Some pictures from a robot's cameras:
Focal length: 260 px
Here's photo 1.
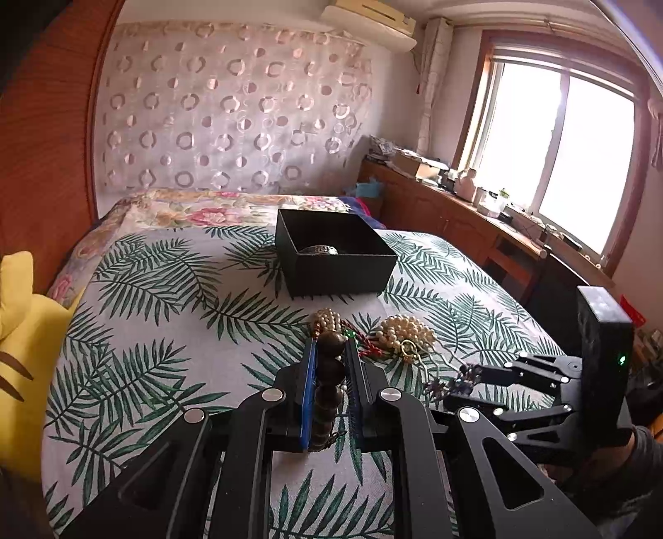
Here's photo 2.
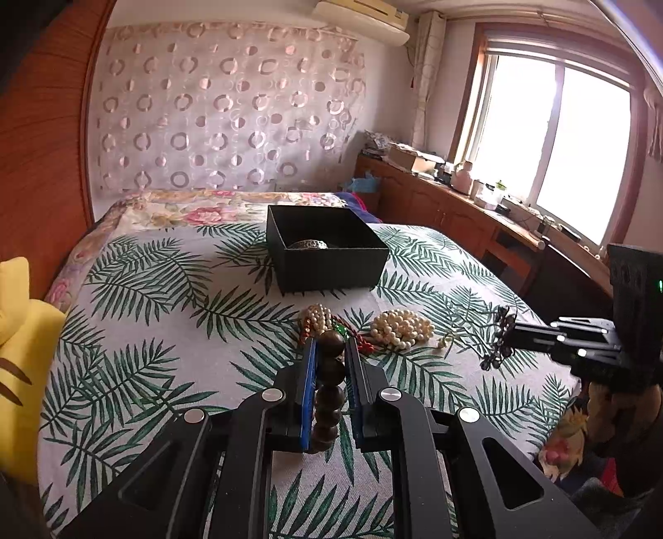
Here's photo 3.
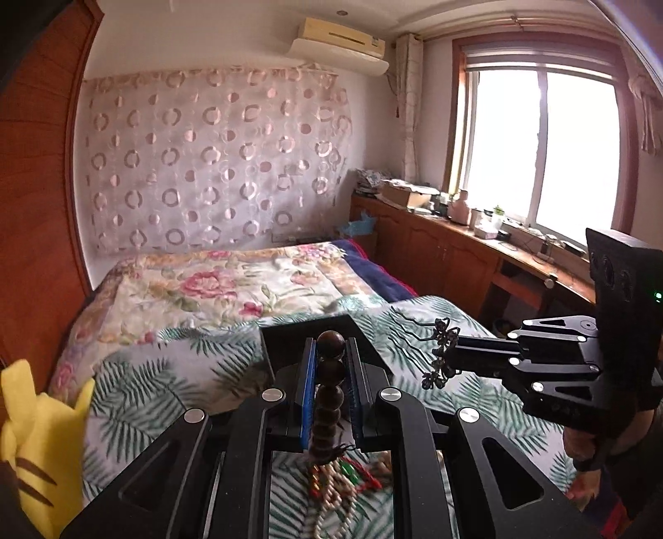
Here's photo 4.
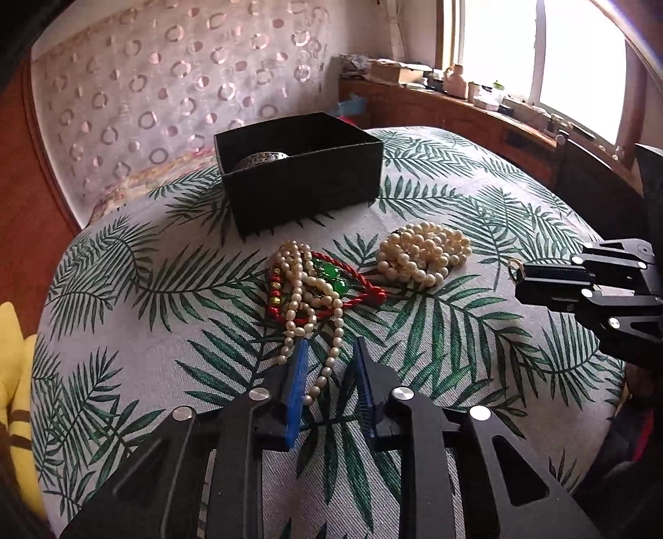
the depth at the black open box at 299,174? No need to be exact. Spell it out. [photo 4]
seventeen centimetres

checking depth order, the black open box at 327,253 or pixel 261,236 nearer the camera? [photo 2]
the black open box at 327,253

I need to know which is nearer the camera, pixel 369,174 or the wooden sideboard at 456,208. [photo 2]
the wooden sideboard at 456,208

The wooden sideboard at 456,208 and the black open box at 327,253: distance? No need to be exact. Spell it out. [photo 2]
one hundred forty-four centimetres

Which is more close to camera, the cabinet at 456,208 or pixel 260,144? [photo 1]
the cabinet at 456,208

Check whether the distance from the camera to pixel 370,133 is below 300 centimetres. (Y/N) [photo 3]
Y

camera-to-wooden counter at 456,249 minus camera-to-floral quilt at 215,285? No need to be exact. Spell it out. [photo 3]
thirty-seven centimetres

